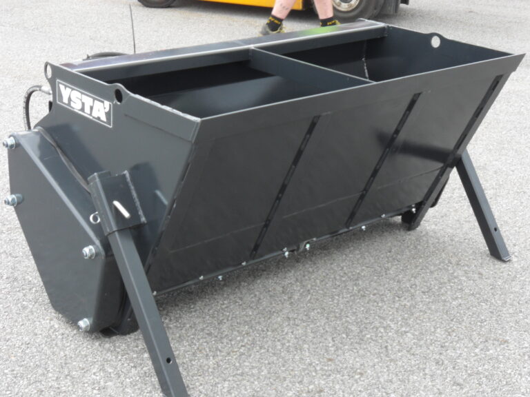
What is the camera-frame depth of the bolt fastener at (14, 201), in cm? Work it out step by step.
Edge pixels: (4, 200), (22, 200)
Actual span across the view ≈ 6.0 cm
Apparent span = 22 - 4 = 18 px
Focal length ≈ 970 px
Depth = focal length × actual span / apparent span = 970 × 6.0 / 18 = 323.3 cm
